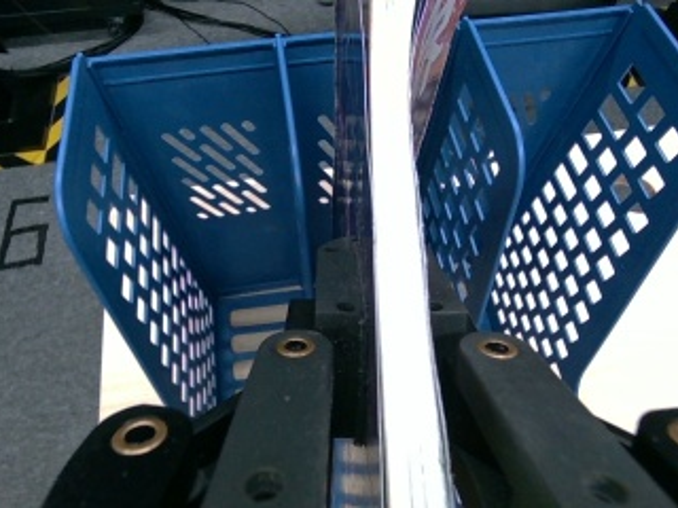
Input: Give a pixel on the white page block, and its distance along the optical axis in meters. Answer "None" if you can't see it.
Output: (397, 212), 0.074 metres
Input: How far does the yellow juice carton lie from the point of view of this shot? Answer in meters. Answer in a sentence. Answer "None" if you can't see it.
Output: None
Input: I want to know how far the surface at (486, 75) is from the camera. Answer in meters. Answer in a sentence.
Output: The camera is 0.188 metres from the surface at (486, 75).
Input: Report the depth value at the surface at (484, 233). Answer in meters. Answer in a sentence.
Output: That's 0.212 metres.
